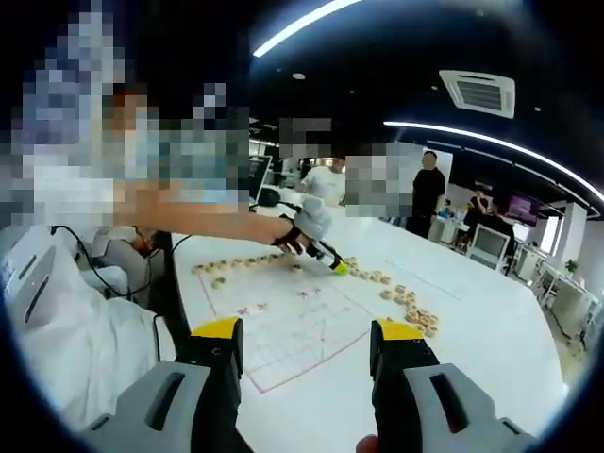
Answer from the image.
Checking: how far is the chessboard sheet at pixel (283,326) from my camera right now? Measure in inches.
Roughly 11.0 inches.
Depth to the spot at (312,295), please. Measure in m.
That's 0.372 meters.
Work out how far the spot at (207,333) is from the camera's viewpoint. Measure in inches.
The spot at (207,333) sits about 3.2 inches away.
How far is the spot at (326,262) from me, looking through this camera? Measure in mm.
The spot at (326,262) sits about 434 millimeters away.
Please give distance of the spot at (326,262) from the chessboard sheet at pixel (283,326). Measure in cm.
Roughly 18.9 centimeters in a straight line.
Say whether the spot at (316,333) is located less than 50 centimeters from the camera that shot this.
Yes.
